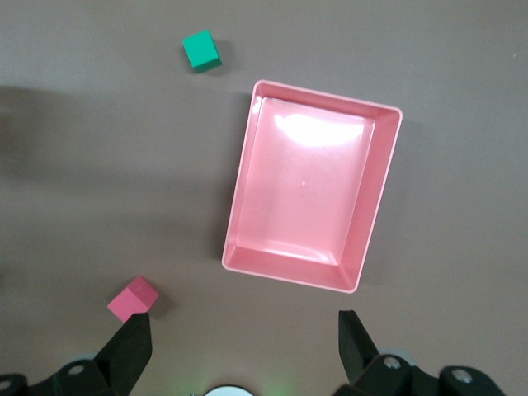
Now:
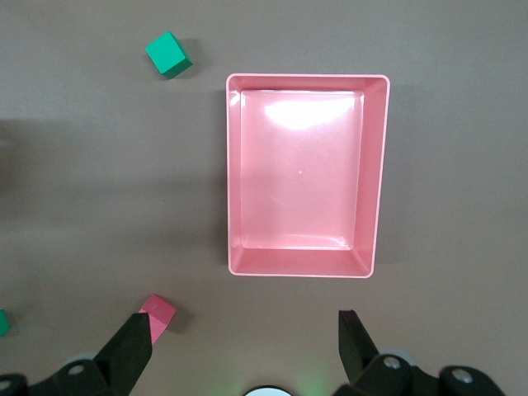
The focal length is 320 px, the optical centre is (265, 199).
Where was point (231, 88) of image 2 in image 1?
[256, 94]
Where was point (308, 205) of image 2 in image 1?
[305, 216]
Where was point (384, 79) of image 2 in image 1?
[397, 112]
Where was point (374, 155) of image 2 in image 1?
[377, 180]
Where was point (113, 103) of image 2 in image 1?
[139, 86]
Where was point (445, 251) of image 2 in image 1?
[424, 281]
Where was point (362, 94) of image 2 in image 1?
[374, 122]
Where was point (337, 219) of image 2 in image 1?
[330, 234]
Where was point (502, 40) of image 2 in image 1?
[506, 98]
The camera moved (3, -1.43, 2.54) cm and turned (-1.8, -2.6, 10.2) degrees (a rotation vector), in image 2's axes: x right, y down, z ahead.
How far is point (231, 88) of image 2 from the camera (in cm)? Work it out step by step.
In image 1: (256, 94)
Lens distortion: small
With the camera's turn undone = (256, 94) rotated by (1.8, 2.6, -10.2) degrees = (251, 85)
Shift in x = 251 - 231 = 20 px
Pixels from centre = 251 - 265 = -14 px
Depth = (focal length * move right - pixels from centre * move ahead) / shift = (320 * 3 - (-14) * 2.54) / 20 = (960 - (-35.56)) / 20 = 995.56 / 20 = 49.8 cm
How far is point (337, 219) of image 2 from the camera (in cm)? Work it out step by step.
In image 1: (330, 234)
Lens distortion: small
With the camera's turn undone = (330, 234) rotated by (1.8, 2.6, -10.2) degrees = (349, 211)
Shift in x = 349 - 337 = 12 px
Pixels from centre = 349 - 265 = 84 px
Depth = (focal length * move right - pixels from centre * move ahead) / shift = (320 * 3 - 84 * 2.54) / 12 = (960 - 213.36) / 12 = 746.64 / 12 = 62.2 cm
